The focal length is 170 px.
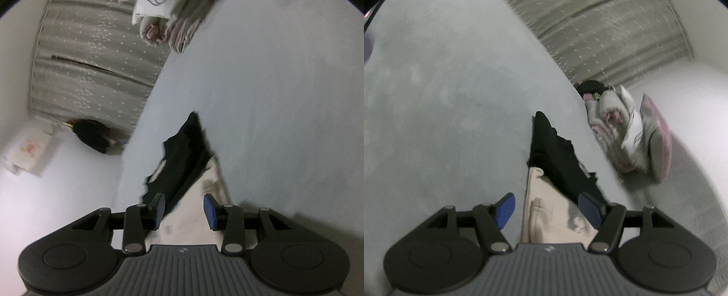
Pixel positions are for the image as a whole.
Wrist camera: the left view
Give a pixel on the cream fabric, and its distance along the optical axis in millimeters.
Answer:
(195, 205), 243 millimeters

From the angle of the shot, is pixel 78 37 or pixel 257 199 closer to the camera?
pixel 257 199

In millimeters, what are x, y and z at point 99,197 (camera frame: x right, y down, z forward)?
(-1187, 695, 2163)

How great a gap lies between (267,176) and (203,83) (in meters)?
0.286

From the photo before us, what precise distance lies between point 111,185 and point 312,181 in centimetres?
265.3

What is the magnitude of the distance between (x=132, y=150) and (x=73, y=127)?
2046 millimetres

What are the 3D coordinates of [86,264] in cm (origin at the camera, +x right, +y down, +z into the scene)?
(-3.2, 3.8, 4.0)

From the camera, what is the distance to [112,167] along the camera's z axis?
266.2cm

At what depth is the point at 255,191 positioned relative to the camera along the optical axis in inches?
6.13

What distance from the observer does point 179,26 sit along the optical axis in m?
0.686

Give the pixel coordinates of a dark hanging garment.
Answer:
(93, 134)

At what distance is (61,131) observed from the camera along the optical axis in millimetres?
2565

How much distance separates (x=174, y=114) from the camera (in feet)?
1.695

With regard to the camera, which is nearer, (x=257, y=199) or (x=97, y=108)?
(x=257, y=199)

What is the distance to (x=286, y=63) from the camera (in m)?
0.152

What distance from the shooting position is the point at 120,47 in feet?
6.526

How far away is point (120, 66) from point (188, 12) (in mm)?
1878

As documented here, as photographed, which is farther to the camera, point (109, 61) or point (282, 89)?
point (109, 61)

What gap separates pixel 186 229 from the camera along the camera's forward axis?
242 millimetres
